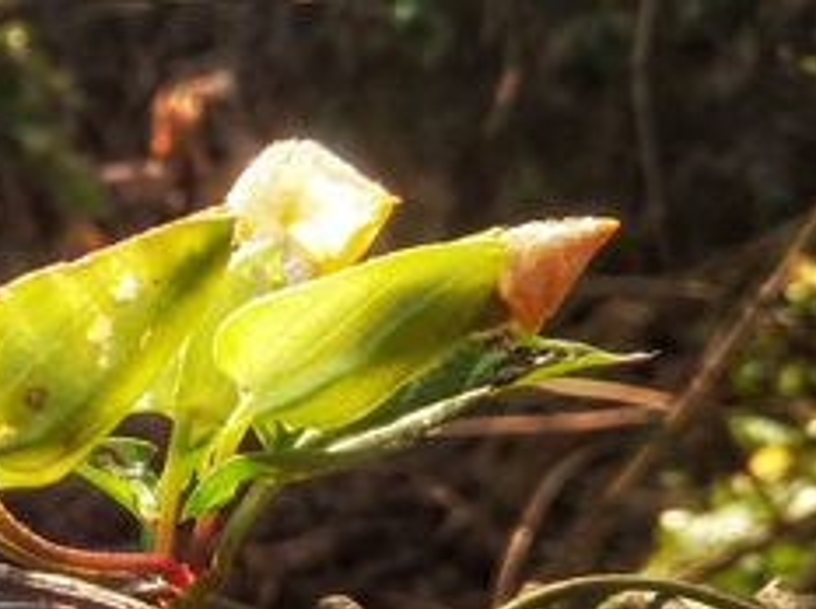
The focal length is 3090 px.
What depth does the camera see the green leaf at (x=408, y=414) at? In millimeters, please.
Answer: 349
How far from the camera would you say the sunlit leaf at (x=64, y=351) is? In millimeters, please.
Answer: 337
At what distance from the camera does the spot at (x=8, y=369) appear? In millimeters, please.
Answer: 337
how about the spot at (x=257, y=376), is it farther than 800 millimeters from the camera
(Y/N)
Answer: N
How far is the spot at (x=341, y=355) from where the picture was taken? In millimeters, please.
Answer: 342
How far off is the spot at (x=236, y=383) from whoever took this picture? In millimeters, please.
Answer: 348
